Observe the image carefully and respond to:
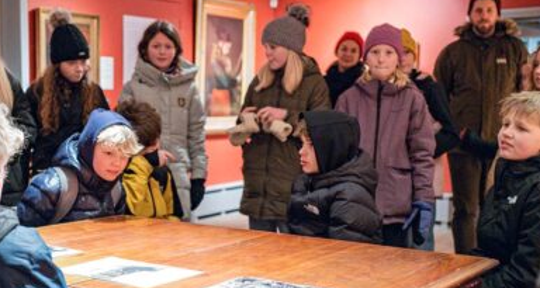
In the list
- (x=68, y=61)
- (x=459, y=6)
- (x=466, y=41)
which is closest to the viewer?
(x=68, y=61)

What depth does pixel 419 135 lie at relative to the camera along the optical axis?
11.4 ft

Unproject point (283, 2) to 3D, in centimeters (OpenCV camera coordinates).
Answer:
(14, -156, 829)

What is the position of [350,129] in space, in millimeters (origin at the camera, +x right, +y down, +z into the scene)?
(319, -55, 3011)

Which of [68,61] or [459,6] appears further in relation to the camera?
[459,6]

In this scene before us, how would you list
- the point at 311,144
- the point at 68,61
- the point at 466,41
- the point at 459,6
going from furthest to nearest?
the point at 459,6
the point at 466,41
the point at 68,61
the point at 311,144

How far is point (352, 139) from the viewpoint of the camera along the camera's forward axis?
3.01 m

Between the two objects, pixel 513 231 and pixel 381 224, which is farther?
pixel 381 224

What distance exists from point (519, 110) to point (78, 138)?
1.69m

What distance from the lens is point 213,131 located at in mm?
7298

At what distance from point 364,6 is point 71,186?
5.37 m

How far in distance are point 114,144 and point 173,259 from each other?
722 mm

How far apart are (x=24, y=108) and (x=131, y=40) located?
10.6ft

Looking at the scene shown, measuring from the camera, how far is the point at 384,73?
354 cm

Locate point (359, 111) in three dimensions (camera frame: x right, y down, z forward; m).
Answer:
(0.42, -0.15, 3.58)

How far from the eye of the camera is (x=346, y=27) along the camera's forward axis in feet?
25.8

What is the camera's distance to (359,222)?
2.83 metres

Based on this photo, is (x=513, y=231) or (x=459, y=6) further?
(x=459, y=6)

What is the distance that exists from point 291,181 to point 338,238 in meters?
0.93

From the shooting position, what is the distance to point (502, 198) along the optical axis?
8.73 ft

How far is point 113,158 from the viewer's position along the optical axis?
2.80 meters

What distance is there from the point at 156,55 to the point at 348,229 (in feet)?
5.19

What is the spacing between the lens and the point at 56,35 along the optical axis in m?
3.47
